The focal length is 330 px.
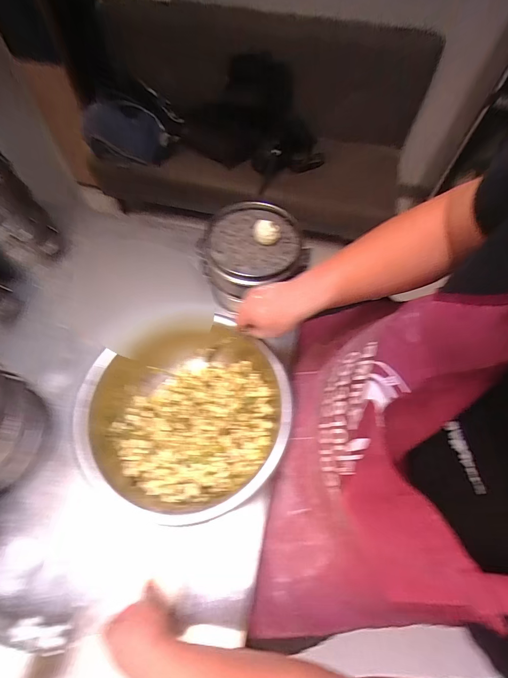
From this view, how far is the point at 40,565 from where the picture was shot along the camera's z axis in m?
0.511

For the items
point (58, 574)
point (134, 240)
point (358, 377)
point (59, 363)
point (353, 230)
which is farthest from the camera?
point (353, 230)

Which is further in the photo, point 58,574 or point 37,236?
point 37,236

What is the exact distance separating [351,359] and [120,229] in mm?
724

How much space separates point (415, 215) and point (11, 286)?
79.6 cm

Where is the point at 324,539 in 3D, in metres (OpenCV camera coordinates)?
(0.097, 0.276, 0.453)

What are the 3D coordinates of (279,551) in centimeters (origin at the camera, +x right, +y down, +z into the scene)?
(3.9, 32.7, 50.8)

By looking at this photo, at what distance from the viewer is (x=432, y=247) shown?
40.0cm

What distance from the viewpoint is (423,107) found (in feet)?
5.265

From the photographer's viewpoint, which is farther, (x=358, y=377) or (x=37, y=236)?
(x=37, y=236)

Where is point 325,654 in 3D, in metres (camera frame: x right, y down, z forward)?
(0.106, 0.470, 0.491)

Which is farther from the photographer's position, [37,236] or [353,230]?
[353,230]

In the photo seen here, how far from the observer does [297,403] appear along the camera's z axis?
0.584 metres

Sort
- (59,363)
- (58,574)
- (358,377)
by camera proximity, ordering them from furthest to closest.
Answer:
1. (59,363)
2. (58,574)
3. (358,377)

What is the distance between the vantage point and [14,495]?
546mm

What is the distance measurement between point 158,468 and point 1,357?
400mm

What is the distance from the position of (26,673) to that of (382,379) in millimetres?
610

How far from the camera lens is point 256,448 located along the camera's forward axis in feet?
1.731

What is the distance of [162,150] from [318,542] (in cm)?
210.1

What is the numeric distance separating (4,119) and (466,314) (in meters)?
1.091

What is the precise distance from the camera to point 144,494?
19.59 inches

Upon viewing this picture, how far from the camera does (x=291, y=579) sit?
19.03 inches

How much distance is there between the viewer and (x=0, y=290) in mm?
681
